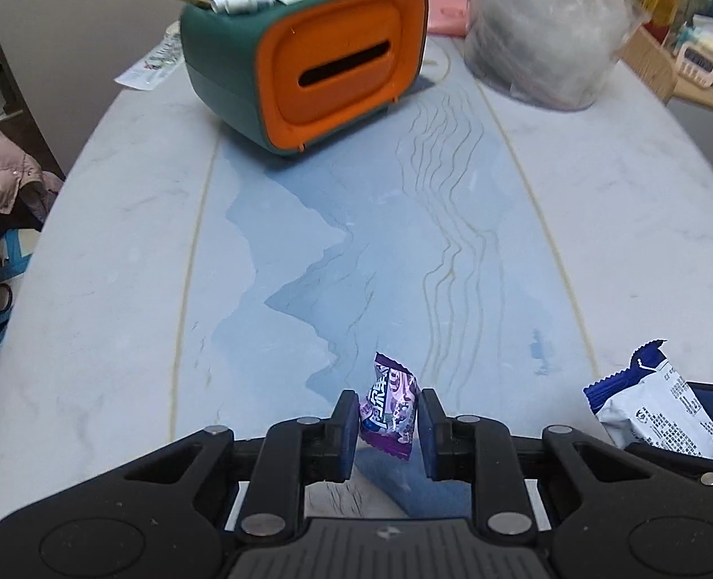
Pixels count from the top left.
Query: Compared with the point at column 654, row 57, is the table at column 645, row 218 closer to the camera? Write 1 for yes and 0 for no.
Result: 1
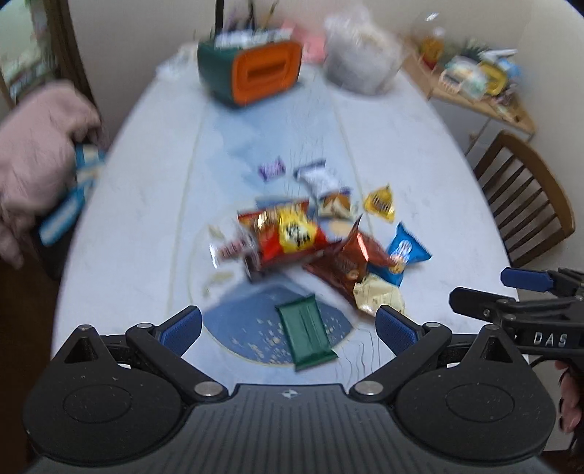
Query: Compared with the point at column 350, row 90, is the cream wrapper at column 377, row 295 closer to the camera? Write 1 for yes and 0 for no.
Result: 1
